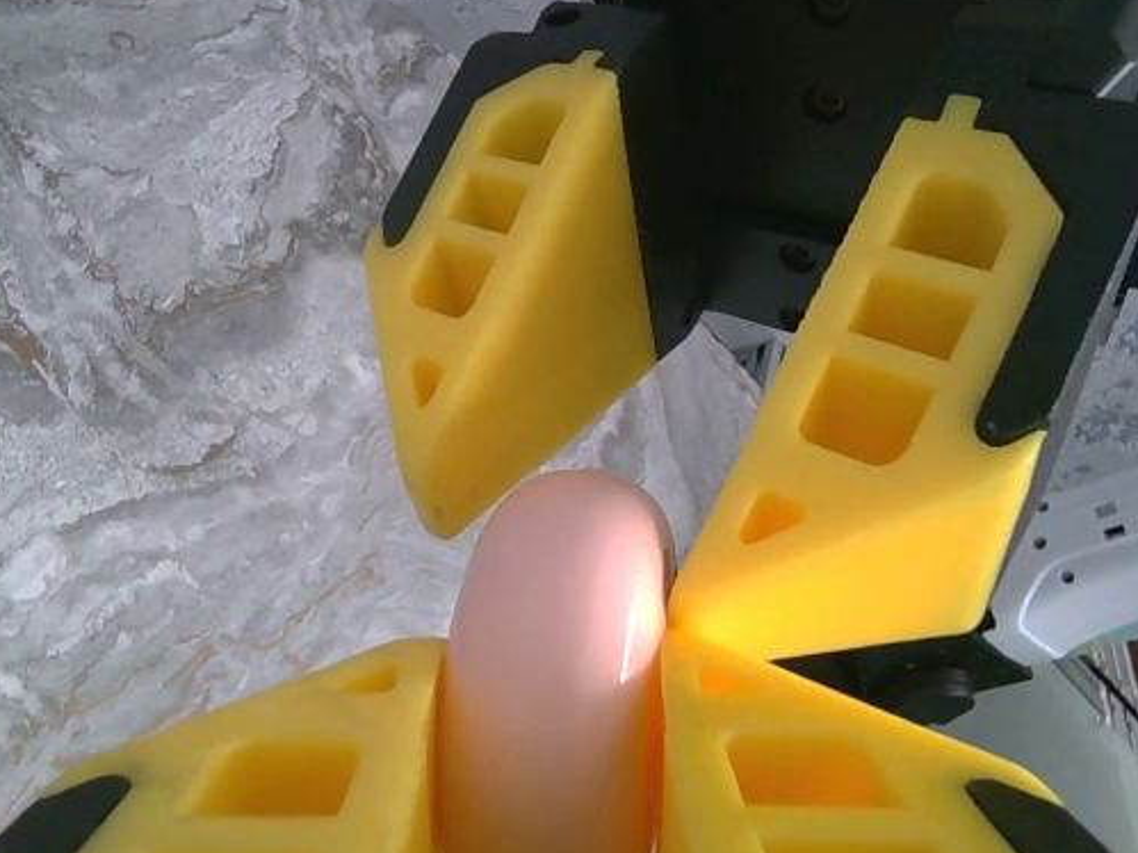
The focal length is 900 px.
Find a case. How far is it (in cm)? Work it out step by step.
Position in the image: (555, 671)
Endpoints: (441, 678), (659, 691)
Size in the image = sqrt((659 - 441)^2 + (691 - 678)^2) = 218 px
True size: about 2.0 cm
Distance from the camera = focal length * true size / size in the image = 900 * 2.0 / 218 = 8.3 cm
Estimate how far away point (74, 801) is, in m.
0.061
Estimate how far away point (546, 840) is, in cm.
7.5
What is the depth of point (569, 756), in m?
0.074
